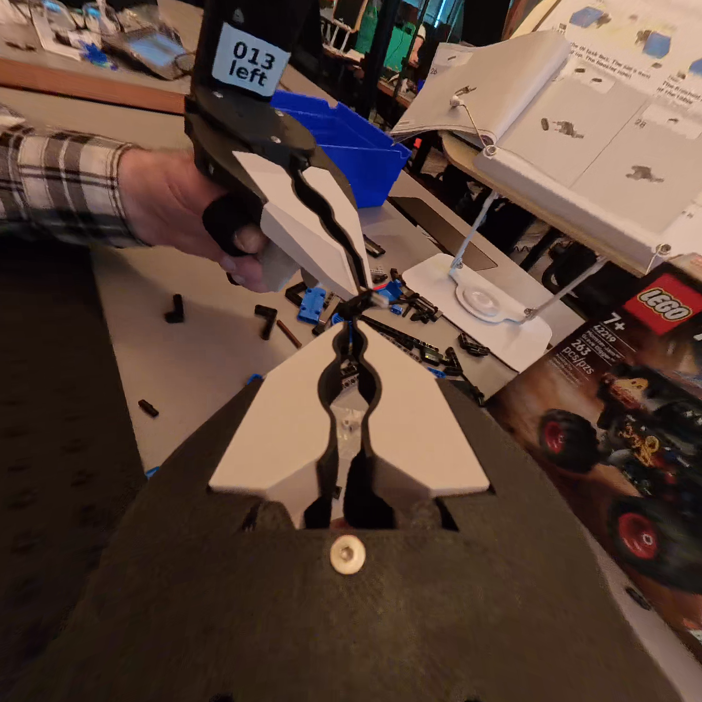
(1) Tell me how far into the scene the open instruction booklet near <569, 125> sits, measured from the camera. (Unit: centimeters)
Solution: Somewhere near 31.0 centimeters.
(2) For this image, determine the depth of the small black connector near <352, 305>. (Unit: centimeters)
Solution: Somewhere near 13.9 centimeters.
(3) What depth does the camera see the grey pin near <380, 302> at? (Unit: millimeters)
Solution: 144 millimeters, roughly.
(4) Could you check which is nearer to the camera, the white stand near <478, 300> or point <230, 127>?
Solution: Going with point <230, 127>.
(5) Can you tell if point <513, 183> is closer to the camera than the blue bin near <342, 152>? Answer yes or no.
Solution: Yes.
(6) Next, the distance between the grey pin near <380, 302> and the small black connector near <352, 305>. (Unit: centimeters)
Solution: Around 1.4 centimeters, point to point.
